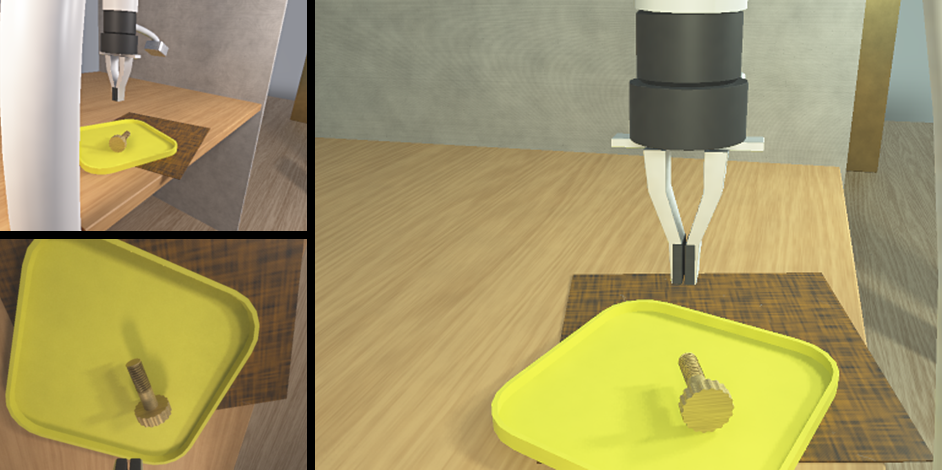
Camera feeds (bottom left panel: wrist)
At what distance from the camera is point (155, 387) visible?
23.5cm

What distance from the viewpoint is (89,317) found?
0.202 metres

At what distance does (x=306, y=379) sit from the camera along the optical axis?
1117mm

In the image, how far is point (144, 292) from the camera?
196 millimetres

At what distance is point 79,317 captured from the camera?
201 mm

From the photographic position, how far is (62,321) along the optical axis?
20.2cm

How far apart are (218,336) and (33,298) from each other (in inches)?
7.08

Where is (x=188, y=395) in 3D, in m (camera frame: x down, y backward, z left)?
(0.046, -0.241, -0.040)

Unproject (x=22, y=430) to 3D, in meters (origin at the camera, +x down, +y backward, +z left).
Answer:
(0.095, -0.255, 0.164)

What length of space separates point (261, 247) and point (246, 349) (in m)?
0.091

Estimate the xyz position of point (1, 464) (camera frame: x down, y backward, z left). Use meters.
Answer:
(0.150, -0.276, 0.208)

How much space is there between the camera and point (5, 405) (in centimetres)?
24.0

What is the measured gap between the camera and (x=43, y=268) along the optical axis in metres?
0.184

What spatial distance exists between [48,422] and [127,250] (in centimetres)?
21.0

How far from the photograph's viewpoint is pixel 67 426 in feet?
0.823
